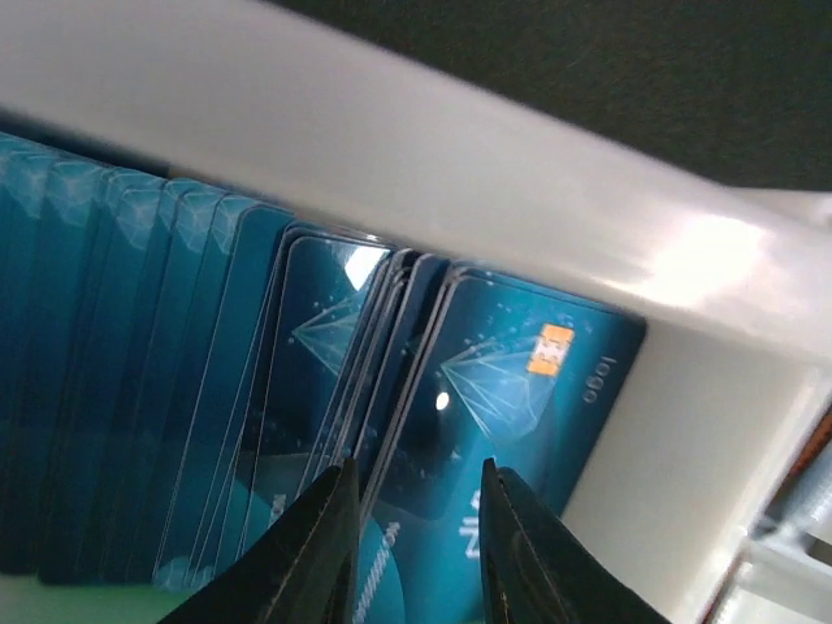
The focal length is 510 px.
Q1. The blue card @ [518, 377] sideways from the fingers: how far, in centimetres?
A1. 2.0 centimetres to the right

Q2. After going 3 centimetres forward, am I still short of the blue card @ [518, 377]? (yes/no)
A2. no

